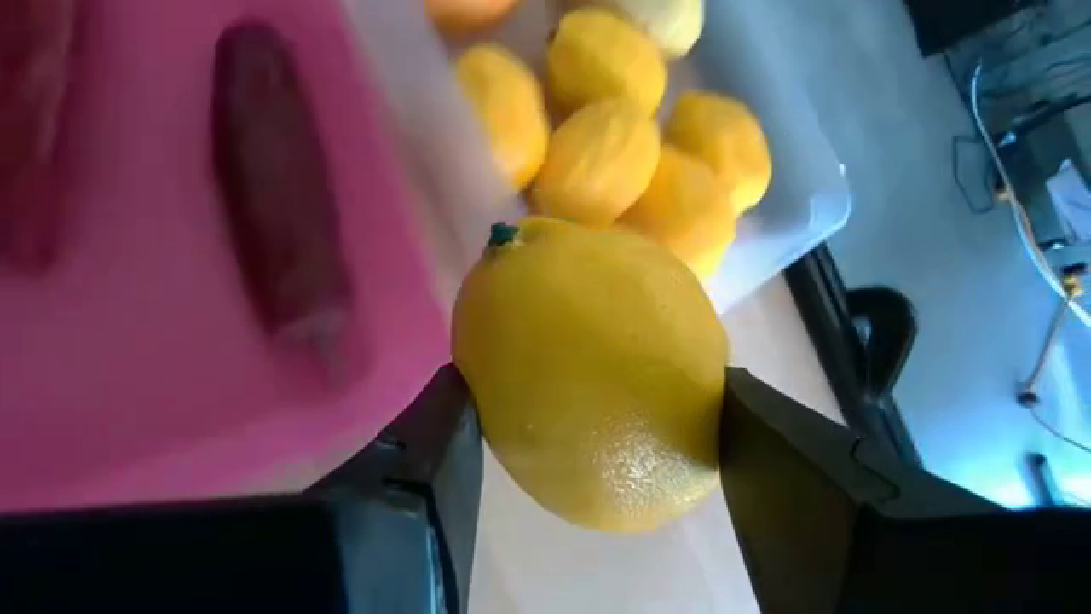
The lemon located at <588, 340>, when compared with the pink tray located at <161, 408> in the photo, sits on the right.
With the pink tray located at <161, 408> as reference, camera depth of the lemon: closer.
